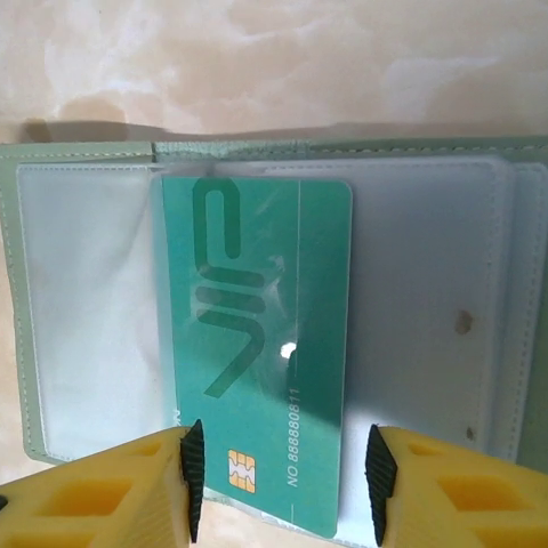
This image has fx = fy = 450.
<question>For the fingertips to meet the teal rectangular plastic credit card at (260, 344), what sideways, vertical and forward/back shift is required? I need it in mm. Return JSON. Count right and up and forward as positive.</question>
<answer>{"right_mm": -6, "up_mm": 10, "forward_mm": 24}</answer>
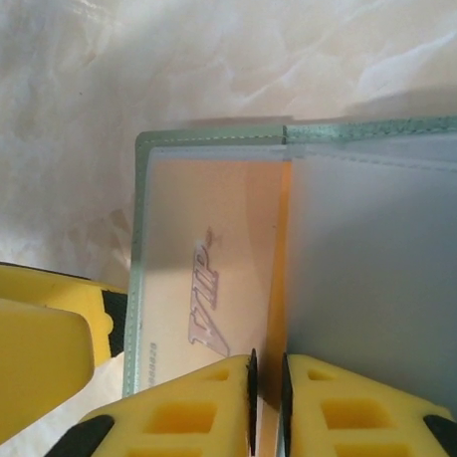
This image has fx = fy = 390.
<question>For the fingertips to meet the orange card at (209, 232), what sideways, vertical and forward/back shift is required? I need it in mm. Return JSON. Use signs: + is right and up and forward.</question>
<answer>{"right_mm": -17, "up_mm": 23, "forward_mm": 31}</answer>
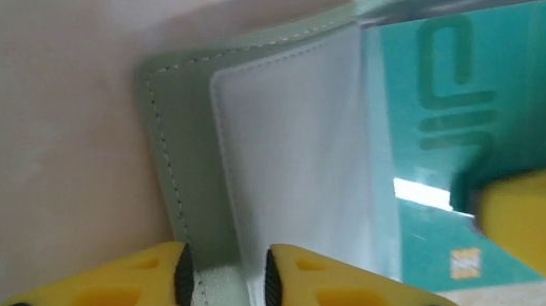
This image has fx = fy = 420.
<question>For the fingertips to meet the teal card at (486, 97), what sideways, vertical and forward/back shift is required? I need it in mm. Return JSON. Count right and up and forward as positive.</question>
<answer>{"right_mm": 70, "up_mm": 26, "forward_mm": 34}</answer>
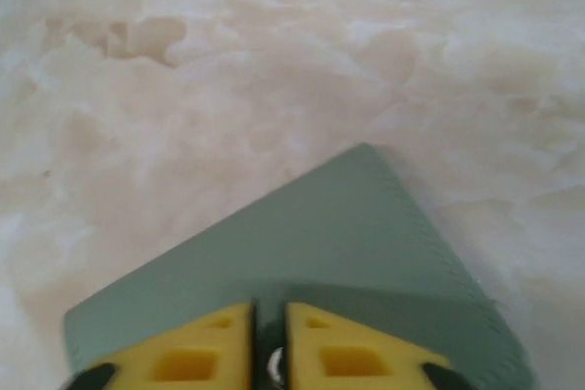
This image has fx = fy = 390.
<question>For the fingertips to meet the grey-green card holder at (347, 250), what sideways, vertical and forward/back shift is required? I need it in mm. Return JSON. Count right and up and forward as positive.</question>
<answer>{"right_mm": 20, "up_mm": 11, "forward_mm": 13}</answer>
